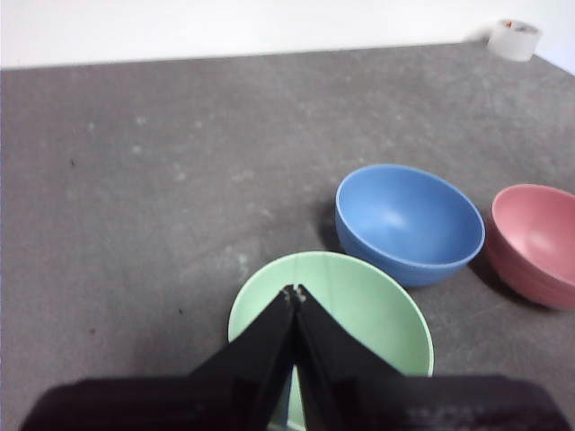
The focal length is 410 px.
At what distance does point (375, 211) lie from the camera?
1.575ft

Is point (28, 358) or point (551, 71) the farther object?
point (551, 71)

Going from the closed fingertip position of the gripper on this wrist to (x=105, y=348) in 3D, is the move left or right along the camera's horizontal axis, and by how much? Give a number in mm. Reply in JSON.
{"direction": "left", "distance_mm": 161}

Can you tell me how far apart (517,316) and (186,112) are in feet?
1.71

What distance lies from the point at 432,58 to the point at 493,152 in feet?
1.16

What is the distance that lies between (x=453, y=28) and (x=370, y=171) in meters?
0.70

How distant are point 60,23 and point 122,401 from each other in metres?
0.77

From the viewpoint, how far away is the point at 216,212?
483 mm

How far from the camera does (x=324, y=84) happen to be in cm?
75.7

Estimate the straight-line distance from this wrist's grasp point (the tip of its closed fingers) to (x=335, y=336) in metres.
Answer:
0.03

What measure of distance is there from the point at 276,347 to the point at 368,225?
39.1 centimetres

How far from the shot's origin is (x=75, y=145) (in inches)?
21.26

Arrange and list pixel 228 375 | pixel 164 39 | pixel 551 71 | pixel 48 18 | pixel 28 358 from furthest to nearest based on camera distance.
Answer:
pixel 551 71 > pixel 164 39 > pixel 48 18 > pixel 28 358 > pixel 228 375

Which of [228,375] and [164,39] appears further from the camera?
[164,39]

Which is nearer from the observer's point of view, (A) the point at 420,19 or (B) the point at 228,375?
(B) the point at 228,375

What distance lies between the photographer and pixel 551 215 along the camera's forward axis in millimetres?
494

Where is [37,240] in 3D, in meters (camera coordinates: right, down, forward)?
(-0.264, 0.025, 0.422)

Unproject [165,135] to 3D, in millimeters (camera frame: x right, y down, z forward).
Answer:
(-183, -116, 583)

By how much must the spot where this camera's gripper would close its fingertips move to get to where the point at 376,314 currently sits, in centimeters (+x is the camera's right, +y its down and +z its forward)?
(7.0, 5.5, 22.7)

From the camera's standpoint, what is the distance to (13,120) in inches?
22.24

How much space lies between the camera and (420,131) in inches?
26.54

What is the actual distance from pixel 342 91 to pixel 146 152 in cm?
37.6

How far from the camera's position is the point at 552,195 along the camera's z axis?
48.7cm

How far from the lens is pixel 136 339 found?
1.170ft

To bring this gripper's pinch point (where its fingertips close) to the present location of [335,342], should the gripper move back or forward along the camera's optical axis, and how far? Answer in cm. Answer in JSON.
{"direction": "back", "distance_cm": 3.1}

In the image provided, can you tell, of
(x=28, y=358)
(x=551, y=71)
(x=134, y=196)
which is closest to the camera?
(x=28, y=358)

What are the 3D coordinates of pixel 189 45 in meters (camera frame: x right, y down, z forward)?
(-0.193, -0.314, 0.752)
